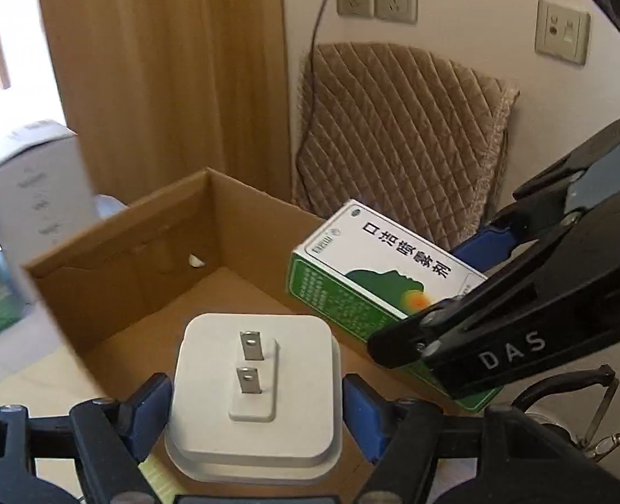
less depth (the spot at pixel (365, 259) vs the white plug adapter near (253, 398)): The white plug adapter near (253, 398)
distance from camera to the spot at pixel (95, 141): 23.8 inches
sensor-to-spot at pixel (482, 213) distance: 25.6 inches
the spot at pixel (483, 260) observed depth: 7.7 inches
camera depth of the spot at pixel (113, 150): 25.1 inches
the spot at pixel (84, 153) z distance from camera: 23.5 inches
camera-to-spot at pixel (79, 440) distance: 2.8 inches
